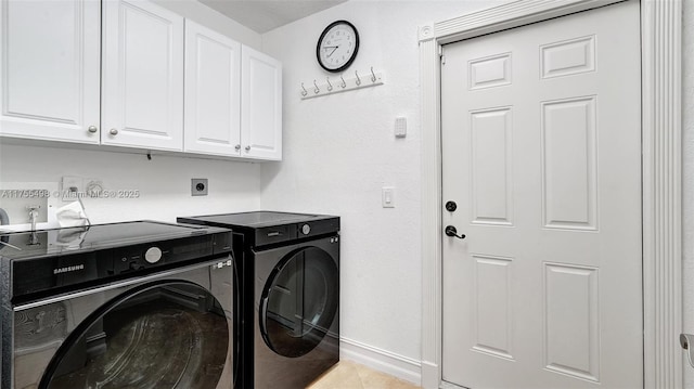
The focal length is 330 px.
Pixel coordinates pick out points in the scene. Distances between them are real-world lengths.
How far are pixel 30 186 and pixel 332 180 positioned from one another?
1.53 meters

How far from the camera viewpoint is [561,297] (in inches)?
63.4

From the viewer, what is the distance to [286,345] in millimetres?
1761

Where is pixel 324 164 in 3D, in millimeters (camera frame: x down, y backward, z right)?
(-208, -2279, -153)

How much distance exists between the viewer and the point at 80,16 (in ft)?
4.53

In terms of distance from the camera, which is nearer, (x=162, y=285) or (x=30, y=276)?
(x=30, y=276)

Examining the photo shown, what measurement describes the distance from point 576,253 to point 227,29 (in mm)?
2541

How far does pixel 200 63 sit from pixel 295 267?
123cm

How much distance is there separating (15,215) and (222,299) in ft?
3.29

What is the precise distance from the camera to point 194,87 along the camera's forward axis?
1.80 meters

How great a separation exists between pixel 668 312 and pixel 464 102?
128 centimetres

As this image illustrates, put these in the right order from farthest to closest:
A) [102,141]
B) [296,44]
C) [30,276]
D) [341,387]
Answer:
1. [296,44]
2. [341,387]
3. [102,141]
4. [30,276]

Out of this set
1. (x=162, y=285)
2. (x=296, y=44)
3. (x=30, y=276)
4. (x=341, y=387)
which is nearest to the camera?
(x=30, y=276)

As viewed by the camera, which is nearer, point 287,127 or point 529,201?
point 529,201

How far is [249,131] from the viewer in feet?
6.96

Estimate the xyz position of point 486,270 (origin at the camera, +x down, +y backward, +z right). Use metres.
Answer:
(0.41, -1.79, 0.75)

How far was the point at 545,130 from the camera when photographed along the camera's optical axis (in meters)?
1.63

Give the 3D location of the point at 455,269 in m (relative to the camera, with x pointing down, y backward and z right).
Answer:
(0.42, -1.87, 0.61)

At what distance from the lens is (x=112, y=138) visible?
58.7 inches

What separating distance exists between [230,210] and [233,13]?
138cm

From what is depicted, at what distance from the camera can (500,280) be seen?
1.75 m

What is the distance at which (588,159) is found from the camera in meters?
1.54

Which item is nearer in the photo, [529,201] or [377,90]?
[529,201]
